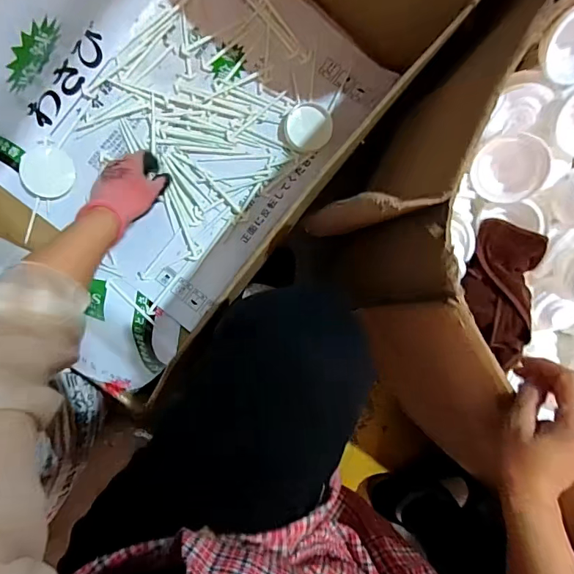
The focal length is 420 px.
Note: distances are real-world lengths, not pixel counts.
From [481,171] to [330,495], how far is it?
38.3 cm

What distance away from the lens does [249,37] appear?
714 mm

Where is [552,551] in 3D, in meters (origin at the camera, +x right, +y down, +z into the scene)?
(0.210, 0.212, 0.356)

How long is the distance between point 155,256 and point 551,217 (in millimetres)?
570

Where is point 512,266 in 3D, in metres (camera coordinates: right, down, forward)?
(0.248, -0.023, 0.495)

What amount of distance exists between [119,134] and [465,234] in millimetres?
568

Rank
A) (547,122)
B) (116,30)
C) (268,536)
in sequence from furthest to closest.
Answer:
1. (116,30)
2. (547,122)
3. (268,536)

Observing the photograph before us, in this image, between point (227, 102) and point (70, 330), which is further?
point (227, 102)

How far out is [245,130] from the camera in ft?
2.364

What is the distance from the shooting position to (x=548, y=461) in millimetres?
363

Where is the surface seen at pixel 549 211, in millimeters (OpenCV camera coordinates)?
(306, -89, 528)

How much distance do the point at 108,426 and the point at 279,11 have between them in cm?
76.3

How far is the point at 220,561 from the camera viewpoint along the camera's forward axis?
269 millimetres

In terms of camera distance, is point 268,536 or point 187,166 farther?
point 187,166

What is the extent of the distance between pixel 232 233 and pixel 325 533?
47.6cm

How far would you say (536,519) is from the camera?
1.192 feet

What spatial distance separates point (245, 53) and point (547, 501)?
2.400 feet

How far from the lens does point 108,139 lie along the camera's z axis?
69.6 cm

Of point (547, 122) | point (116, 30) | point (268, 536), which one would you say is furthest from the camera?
point (116, 30)

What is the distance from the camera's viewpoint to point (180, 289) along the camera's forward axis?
719 millimetres

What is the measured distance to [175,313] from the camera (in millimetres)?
716

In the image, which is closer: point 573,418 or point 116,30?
point 573,418

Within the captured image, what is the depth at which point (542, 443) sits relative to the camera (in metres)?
0.364
